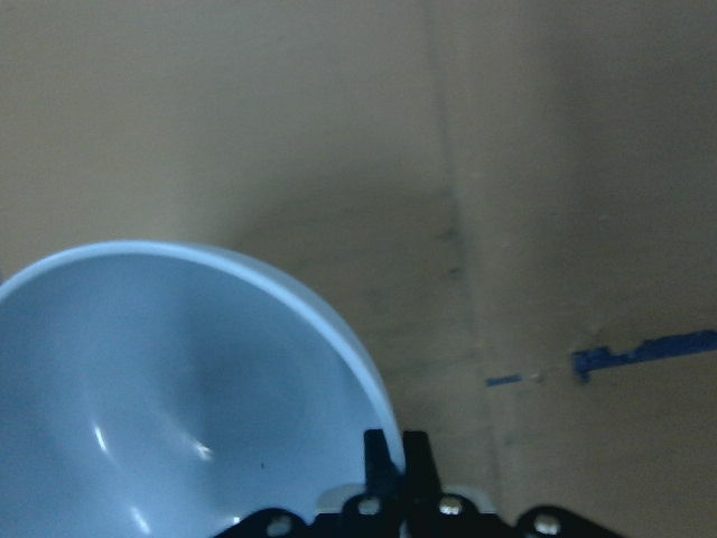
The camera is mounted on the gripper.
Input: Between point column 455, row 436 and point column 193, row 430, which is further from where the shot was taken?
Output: point column 455, row 436
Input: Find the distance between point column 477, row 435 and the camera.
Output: 25.1cm
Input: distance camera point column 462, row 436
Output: 25.2cm
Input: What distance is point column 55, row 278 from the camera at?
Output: 15.7cm
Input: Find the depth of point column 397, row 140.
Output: 24.5cm
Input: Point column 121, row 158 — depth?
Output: 25.3cm
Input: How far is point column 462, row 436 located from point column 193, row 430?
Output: 12.7cm
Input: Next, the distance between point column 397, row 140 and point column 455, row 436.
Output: 14.5cm
